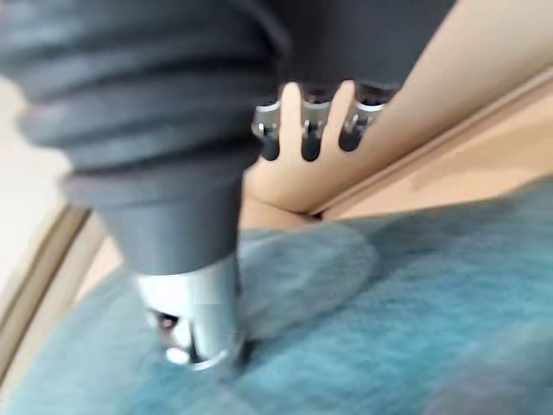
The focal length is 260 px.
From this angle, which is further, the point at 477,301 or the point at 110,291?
the point at 110,291

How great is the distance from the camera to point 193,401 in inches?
3.18

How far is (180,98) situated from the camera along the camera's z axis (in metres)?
0.046

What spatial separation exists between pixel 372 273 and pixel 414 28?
0.078 metres

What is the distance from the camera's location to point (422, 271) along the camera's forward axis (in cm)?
9.2

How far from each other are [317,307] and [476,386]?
0.157 ft

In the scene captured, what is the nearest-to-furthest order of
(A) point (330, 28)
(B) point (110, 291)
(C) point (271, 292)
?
1. (A) point (330, 28)
2. (C) point (271, 292)
3. (B) point (110, 291)

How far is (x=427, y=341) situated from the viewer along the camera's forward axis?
2.94 inches

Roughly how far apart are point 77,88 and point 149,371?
0.084m

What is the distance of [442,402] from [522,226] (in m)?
0.064

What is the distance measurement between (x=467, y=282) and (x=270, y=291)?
0.070 metres

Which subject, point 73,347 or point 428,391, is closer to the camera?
point 428,391

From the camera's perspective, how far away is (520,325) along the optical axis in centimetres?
6.8

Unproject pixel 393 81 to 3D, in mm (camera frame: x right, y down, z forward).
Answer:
(42, -46, 88)

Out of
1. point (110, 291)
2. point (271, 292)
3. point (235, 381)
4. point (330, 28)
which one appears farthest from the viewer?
point (110, 291)

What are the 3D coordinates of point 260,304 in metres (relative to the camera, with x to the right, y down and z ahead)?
(-0.004, 0.035, 0.106)

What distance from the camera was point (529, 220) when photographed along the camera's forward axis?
8.6 cm

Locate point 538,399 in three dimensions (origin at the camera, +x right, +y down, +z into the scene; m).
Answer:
(0.059, 0.040, 0.054)

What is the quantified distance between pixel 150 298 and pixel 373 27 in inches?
3.54

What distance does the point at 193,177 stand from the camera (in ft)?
0.167

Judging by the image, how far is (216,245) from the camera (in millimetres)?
67

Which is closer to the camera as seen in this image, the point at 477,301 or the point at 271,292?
the point at 477,301

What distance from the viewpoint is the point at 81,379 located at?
0.099 meters
